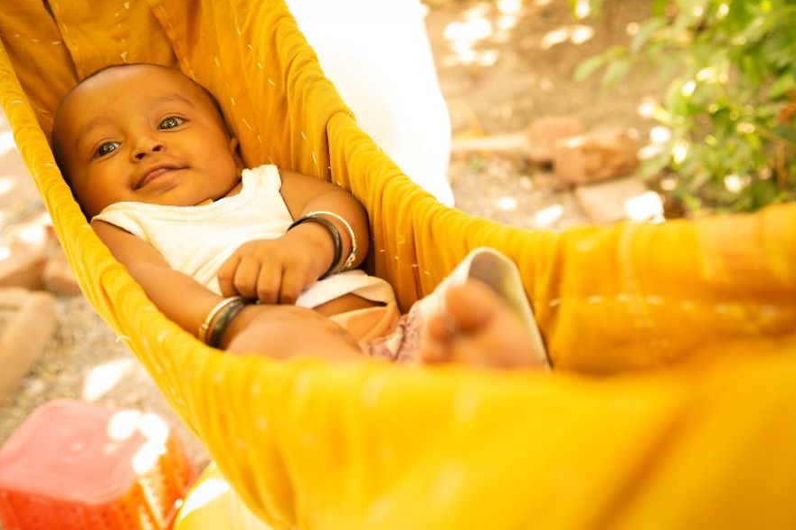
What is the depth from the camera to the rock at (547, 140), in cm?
280.5
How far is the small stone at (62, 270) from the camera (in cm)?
259.2
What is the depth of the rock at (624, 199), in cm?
251.6
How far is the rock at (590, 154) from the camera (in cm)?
261.7
